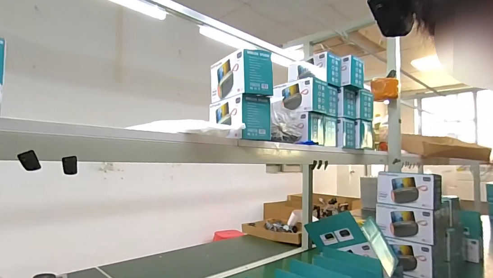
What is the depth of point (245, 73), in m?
0.72
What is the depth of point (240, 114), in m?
0.72
